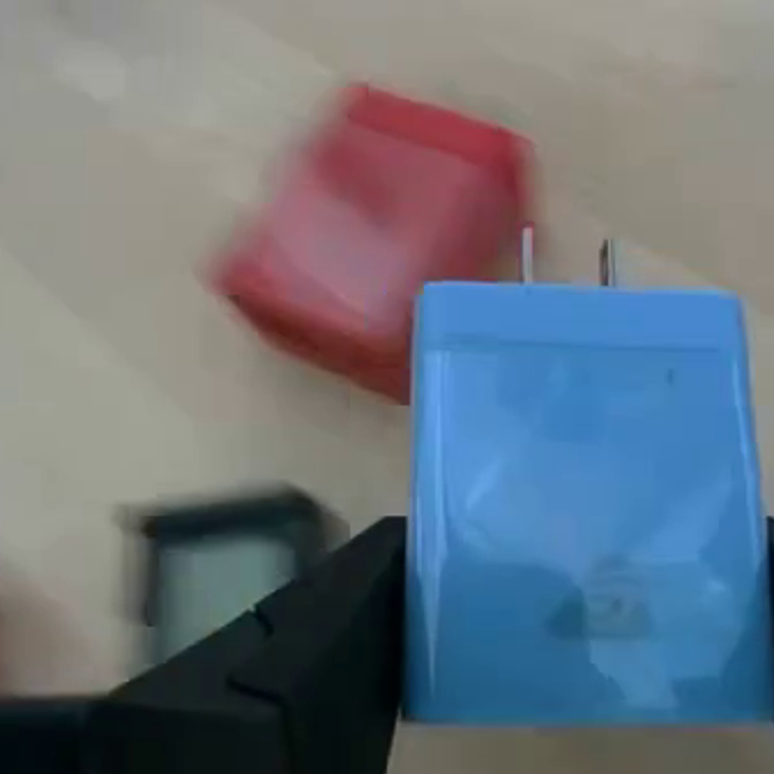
> From the camera's view, would pushing the red plug block at <397, 210> on its left side make it slide toward the pale blue block at <586, 556>?
yes
> If I drag the red plug block at <397, 210> straight away from the pale blue block at <586, 556>, which way does it move in the image, right or left?
left
> Would it be a mistake to say the pale blue block at <586, 556> is farther from the camera than the red plug block at <397, 210>?
yes
> If the camera's far clipping plane were pulled steadily inward, which of the red plug block at <397, 210> or the pale blue block at <586, 556> would get clipped first?
the red plug block
